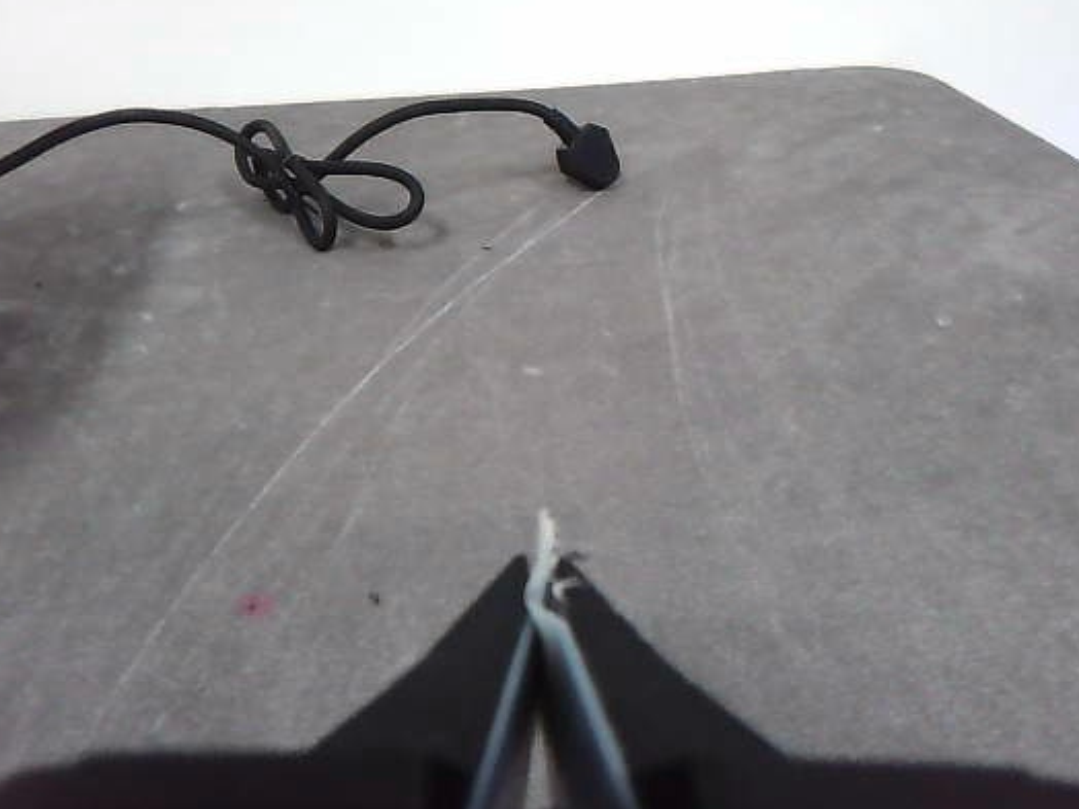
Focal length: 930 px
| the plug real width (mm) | 35 |
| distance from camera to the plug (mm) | 549 |
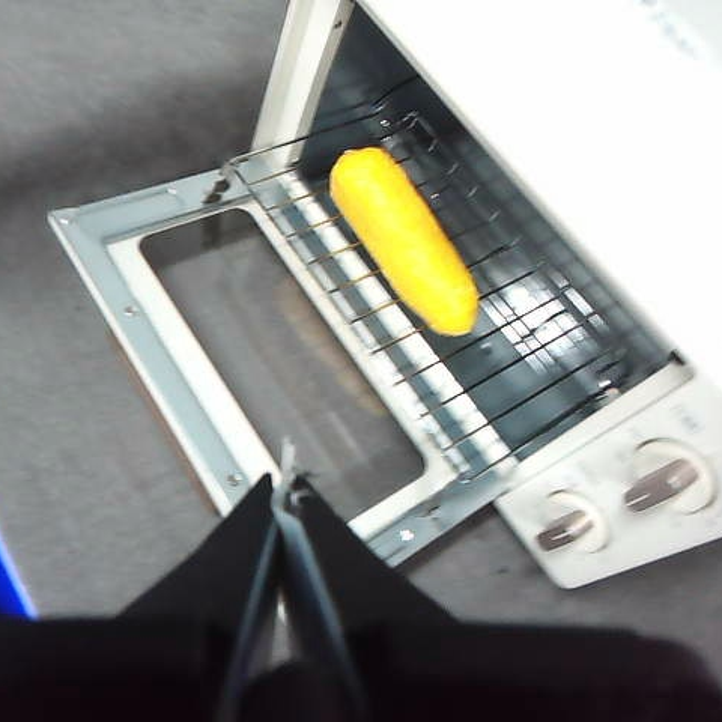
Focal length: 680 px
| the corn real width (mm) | 43 |
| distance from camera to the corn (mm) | 412 |
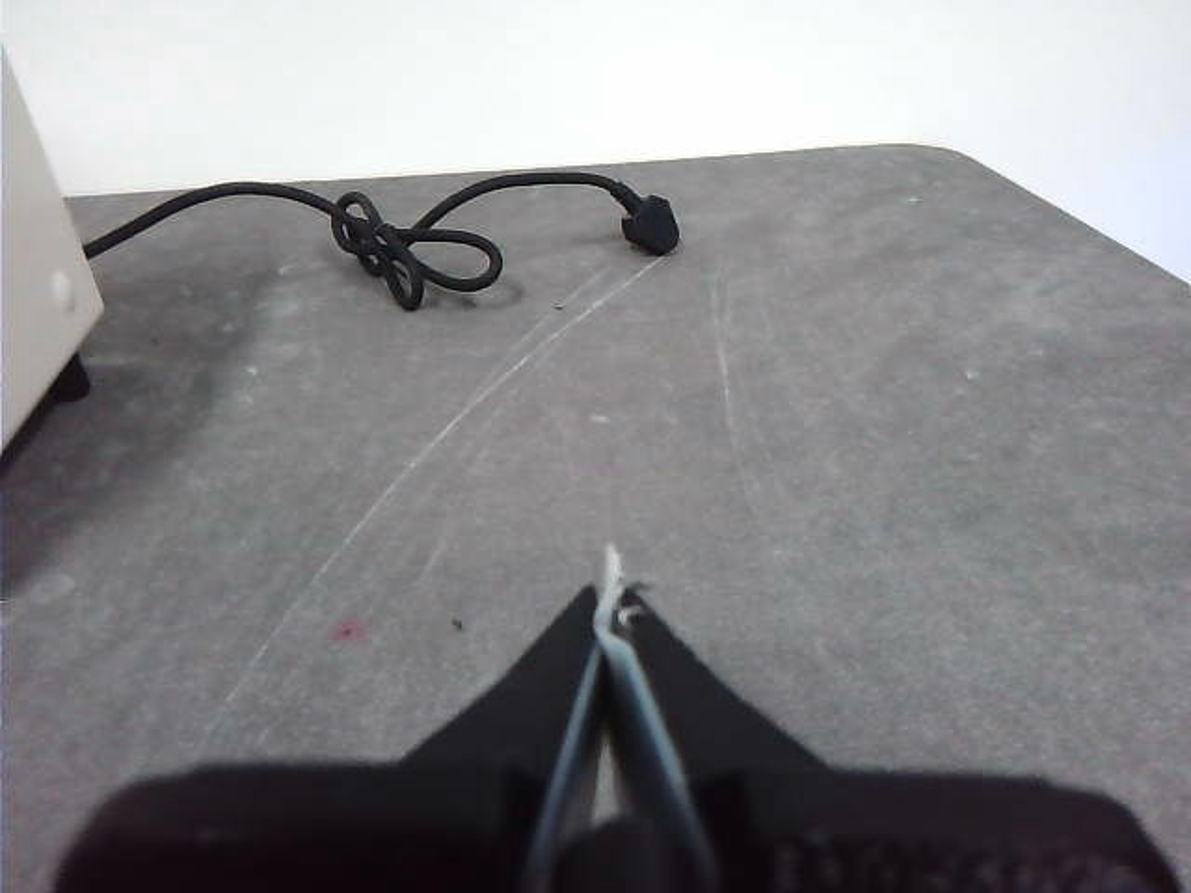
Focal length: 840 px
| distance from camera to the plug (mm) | 549 |
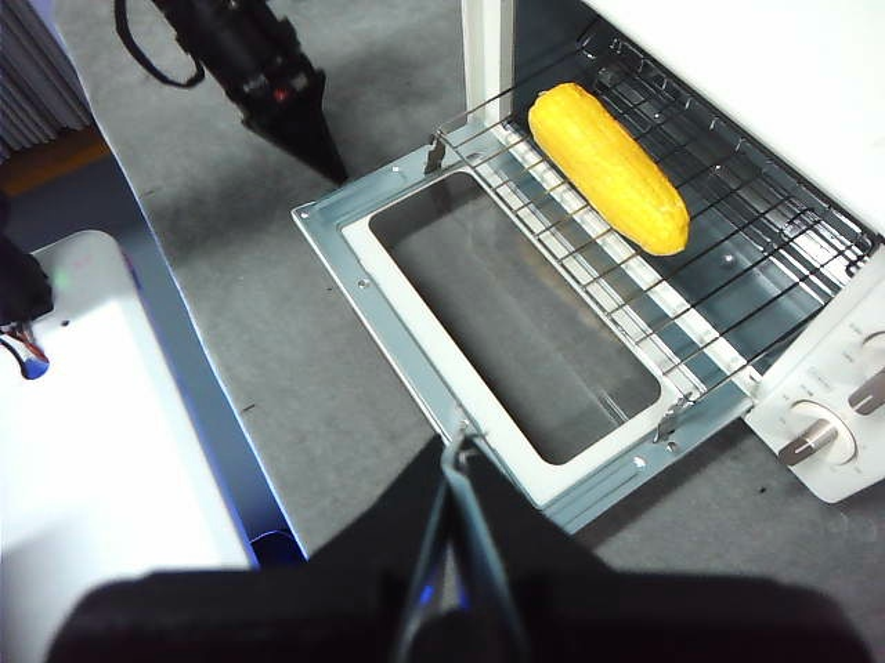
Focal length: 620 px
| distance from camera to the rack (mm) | 386 |
